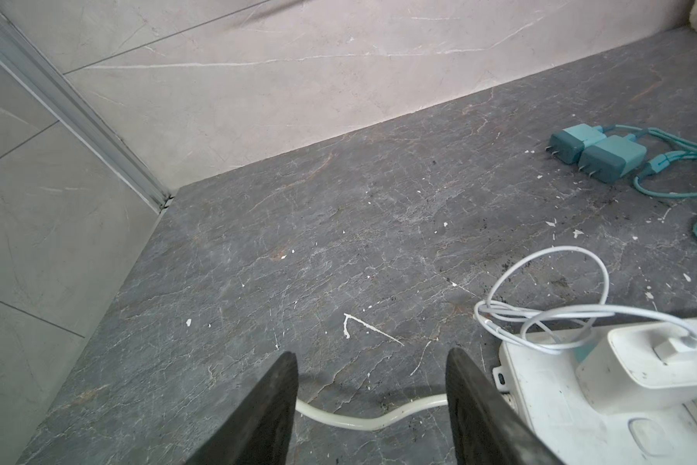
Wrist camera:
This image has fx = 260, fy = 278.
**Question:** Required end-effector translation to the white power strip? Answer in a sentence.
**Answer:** The fingertips need to go 0.162 m right, 0.079 m down and 0.016 m forward.

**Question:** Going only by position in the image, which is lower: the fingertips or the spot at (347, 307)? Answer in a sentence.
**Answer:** The fingertips are lower in the image.

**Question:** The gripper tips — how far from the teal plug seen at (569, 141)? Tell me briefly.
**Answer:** Roughly 0.368 m.

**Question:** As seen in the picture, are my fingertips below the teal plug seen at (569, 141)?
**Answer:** Yes.

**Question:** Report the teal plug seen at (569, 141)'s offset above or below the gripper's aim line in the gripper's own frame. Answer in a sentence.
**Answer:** The up/down offset of the teal plug seen at (569, 141) from the tool axis, in the tool frame, is 0.025 m up.

